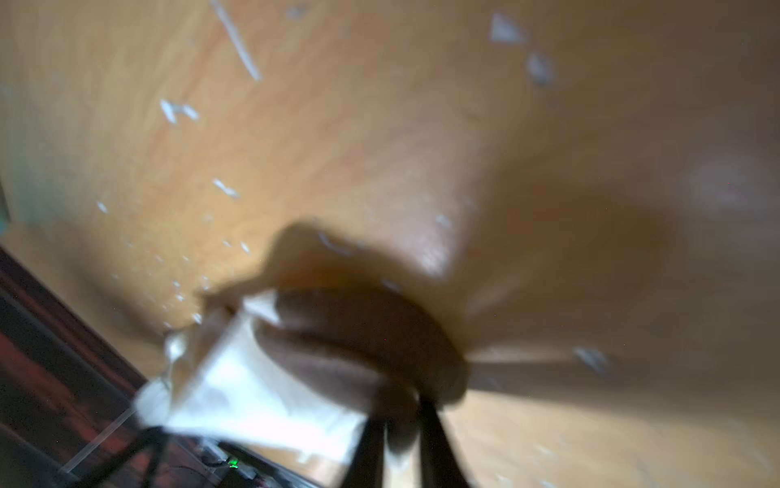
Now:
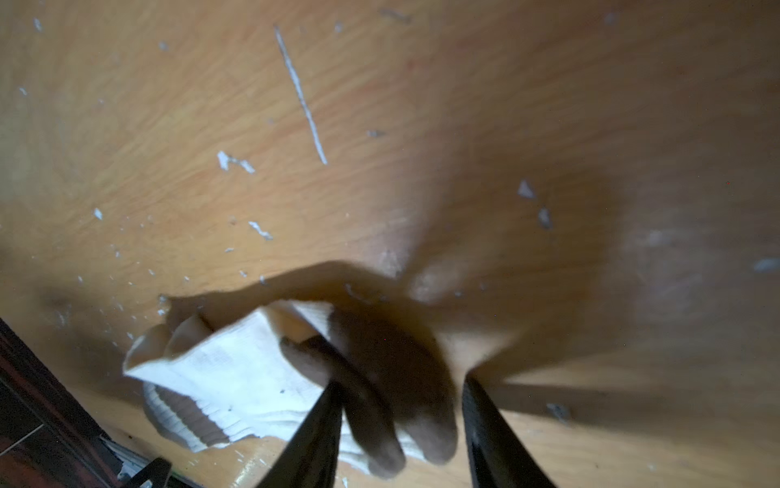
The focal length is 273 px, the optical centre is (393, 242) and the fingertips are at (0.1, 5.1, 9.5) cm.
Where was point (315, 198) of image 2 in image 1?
[261, 130]
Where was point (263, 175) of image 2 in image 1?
[206, 117]
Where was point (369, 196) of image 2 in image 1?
[314, 109]
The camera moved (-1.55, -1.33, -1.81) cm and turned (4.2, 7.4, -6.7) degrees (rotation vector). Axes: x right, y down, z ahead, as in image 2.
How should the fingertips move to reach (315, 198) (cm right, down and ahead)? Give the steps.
Same point in image 1: (261, 130)
Lens distortion: small
Without the rotation = (261, 130) rotated by (-4.2, -7.4, 6.7) degrees = (233, 129)
Parallax in x = 233 − 315 = -82 px
Pixels from centre = 233 − 393 = -160 px
Depth = (focal length × move right − pixels from centre × move ahead) / parallax = (273 × (-1.55) − (-160) × (-1.81)) / (-82) = (-423.15 − 289.6) / (-82) = -712.75 / (-82) = 8.7 cm
Right of the camera = (x − centre x) × depth / focal length = (315 − 393) × 8.7 / 273 = -2.5 cm
Down from the camera = (y − centre y) × depth / focal length = (198 − 242) × 8.7 / 273 = -1.4 cm
From the fingertips = (right, down, depth) − fingertips = (-2.5, -1.4, 8.7) − (0.1, 5.1, 9.5) = (-2.6, -6.5, -0.8) cm
Between the fingers? no
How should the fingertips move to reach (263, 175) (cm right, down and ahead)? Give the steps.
Same point in image 1: (206, 117)
Lens distortion: small
Without the rotation = (206, 117) rotated by (-4.2, -7.4, 6.7) degrees = (174, 105)
Parallax in x = 174 − 263 = -89 px
Pixels from centre = 174 − 393 = -219 px
Depth = (focal length × move right − pixels from centre × move ahead) / parallax = (273 × (-1.55) − (-219) × (-1.81)) / (-89) = (-423.15 − 396.39) / (-89) = -819.54 / (-89) = 9.2 cm
Right of the camera ≈ -4.4 cm
Down from the camera ≈ -2.1 cm
From the fingertips = (right, down, depth) − fingertips = (-4.4, -2.1, 9.2) − (0.1, 5.1, 9.5) = (-4.5, -7.2, -0.3) cm
Between the fingers? no
